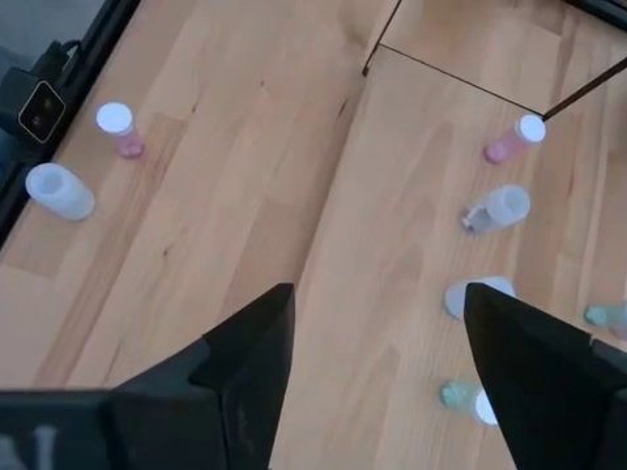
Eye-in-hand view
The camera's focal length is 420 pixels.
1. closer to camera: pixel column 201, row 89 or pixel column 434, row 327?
pixel column 434, row 327
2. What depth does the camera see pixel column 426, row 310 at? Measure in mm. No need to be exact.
approximately 376 mm
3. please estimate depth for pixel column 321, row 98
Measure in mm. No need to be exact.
approximately 454 mm
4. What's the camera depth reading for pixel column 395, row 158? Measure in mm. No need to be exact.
approximately 405 mm
